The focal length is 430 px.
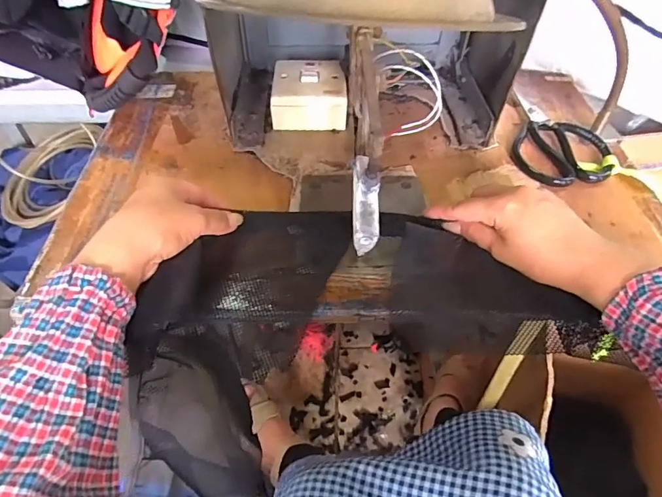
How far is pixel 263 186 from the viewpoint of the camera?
18.18 inches

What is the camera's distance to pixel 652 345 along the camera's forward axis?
0.944 feet

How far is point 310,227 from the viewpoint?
0.421 meters

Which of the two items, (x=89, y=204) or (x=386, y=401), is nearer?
(x=89, y=204)

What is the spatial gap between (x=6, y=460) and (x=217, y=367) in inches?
9.73

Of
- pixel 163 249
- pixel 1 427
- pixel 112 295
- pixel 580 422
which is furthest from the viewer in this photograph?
pixel 580 422

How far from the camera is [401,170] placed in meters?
0.478

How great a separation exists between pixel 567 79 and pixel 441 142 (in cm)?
24.5

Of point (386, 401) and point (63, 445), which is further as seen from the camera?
point (386, 401)

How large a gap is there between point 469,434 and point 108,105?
54.9cm

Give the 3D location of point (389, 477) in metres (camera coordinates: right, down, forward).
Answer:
(0.056, 0.221, 0.418)

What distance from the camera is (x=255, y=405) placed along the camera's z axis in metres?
0.817

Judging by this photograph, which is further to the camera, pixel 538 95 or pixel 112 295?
pixel 538 95

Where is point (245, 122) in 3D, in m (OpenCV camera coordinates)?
(-0.102, -0.150, 0.516)

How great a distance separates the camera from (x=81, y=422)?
0.778 ft

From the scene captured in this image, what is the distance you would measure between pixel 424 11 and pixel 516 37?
0.250m

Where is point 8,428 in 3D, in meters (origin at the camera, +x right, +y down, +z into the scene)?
(-0.162, 0.091, 0.219)

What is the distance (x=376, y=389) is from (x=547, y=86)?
2.577 feet

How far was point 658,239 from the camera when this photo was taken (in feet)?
1.356

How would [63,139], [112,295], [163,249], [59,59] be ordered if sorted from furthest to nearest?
[63,139] > [59,59] > [163,249] > [112,295]

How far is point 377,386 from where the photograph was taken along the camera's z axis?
110.3 cm

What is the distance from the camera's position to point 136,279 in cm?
30.8

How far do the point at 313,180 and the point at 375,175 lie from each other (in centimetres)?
10.3
